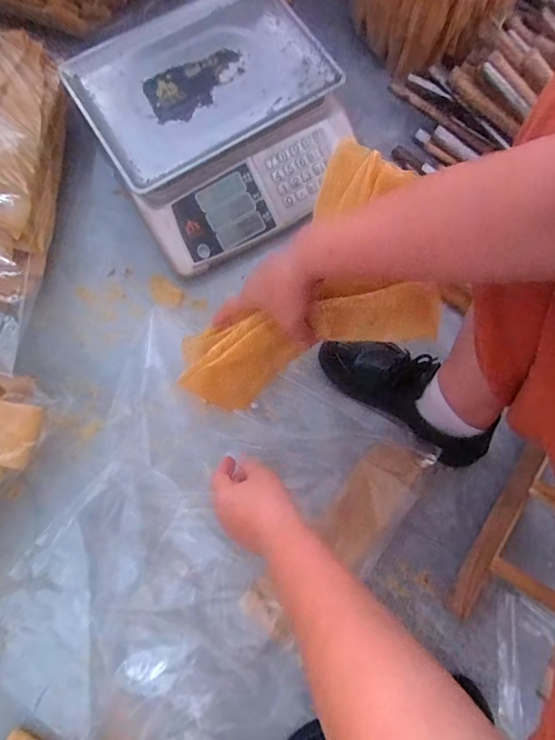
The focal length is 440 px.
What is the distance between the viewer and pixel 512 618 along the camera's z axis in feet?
1.857

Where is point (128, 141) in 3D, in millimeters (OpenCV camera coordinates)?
(-204, -313, 585)

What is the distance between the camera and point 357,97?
742mm

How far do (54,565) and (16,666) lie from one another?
4.96 inches

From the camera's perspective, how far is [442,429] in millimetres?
537

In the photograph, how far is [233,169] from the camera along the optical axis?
24.36 inches

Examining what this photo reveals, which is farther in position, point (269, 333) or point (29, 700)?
point (29, 700)

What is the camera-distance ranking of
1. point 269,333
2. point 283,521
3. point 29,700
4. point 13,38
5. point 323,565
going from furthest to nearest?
point 13,38, point 29,700, point 269,333, point 283,521, point 323,565

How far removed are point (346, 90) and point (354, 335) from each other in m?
0.526

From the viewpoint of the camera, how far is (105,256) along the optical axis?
0.669m

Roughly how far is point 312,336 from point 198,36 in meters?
0.509

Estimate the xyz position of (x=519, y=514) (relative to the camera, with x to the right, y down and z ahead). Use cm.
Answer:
(31.6, 18.8, 58.0)

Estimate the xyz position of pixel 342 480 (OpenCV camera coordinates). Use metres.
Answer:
(0.085, 0.146, 0.584)

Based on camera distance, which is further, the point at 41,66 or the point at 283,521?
the point at 41,66

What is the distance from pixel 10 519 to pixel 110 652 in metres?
0.231

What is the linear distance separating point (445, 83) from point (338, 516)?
0.680 m

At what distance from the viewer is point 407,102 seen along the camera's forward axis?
0.689 meters

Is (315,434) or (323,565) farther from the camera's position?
(315,434)

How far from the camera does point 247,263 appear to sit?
2.175 ft

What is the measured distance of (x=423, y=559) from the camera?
0.578m

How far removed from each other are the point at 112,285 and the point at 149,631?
1.517 feet

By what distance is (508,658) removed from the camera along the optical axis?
1.795 feet

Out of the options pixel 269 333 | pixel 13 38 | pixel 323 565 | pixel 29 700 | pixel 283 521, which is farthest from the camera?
pixel 13 38
